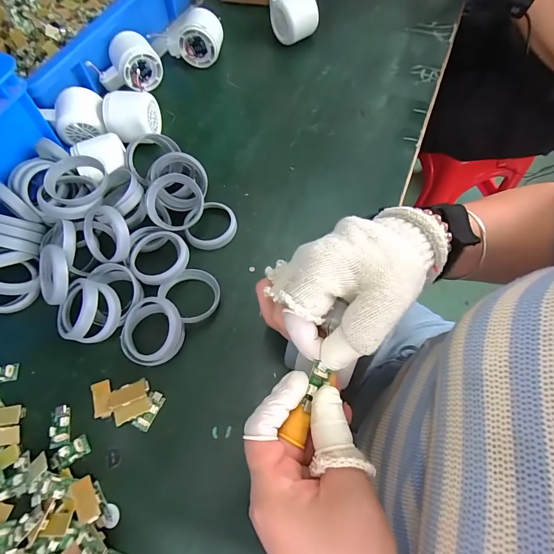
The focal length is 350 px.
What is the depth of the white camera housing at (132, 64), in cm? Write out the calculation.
Edge pixels: (135, 31), (135, 90)
Actual size ≈ 8.2 cm
Size in the image = 90 - 31 = 59 px
Depth = focal length * actual size / size in the image = 350 * 8.2 / 59 = 48.6 cm
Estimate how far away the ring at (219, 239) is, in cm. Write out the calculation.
Edge pixels: (227, 205), (196, 248)
Actual size ≈ 5.9 cm
Size in the image = sqrt((227 - 196)^2 + (248 - 205)^2) = 53 px
Depth = focal length * actual size / size in the image = 350 * 5.9 / 53 = 39.0 cm
